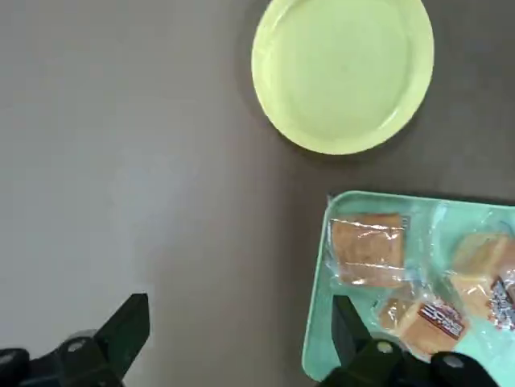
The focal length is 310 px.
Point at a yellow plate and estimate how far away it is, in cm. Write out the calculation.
Pixel: (343, 73)
Opposite edges: (253, 77), (430, 77)
Apparent size = 430 − 253 = 177 px
Physical size ≈ 18.4 cm
Depth = focal length × physical size ÷ apparent size = 310 × 18.4 ÷ 177 = 32.2 cm
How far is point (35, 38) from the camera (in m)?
0.336
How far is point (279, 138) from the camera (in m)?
0.356
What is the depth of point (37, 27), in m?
0.333
